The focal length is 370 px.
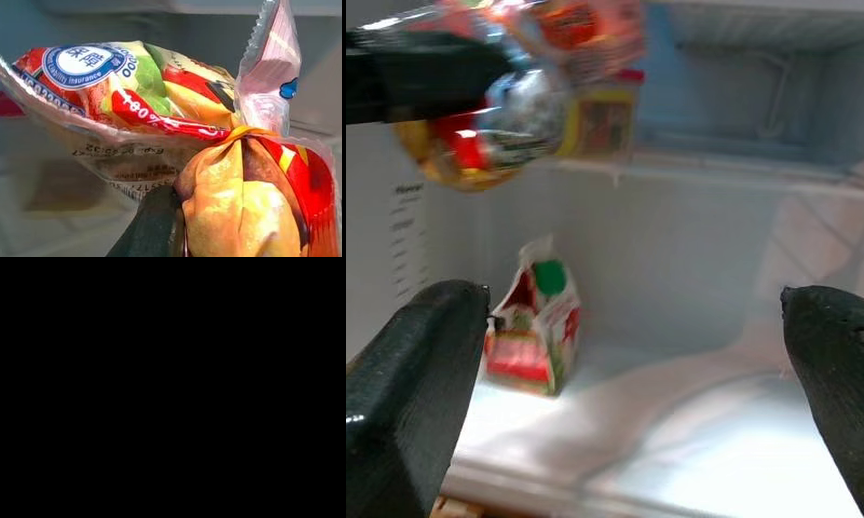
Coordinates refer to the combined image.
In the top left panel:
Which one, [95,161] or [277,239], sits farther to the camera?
[95,161]

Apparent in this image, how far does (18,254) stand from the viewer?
272 millimetres

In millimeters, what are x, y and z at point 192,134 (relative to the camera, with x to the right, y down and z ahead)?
(5, 2, 87)

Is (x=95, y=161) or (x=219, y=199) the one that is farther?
(x=95, y=161)

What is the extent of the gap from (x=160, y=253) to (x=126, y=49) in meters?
0.06

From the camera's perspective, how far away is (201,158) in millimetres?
78

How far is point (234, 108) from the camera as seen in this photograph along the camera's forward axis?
0.10 meters

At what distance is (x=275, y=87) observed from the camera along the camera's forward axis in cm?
9.9

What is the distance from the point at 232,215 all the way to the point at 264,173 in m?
0.01

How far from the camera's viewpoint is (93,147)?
9.7 cm

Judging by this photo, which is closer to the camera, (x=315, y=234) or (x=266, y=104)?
(x=315, y=234)

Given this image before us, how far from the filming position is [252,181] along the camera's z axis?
0.232 feet

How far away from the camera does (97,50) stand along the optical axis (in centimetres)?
10.0

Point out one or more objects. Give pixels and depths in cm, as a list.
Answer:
- bag (223, 217): 6.5 cm

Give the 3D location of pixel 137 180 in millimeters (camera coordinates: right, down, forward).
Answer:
(-9, 15, 104)

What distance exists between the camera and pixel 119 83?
0.309 ft

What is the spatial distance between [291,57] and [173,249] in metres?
0.06

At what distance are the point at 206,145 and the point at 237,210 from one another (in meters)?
0.03
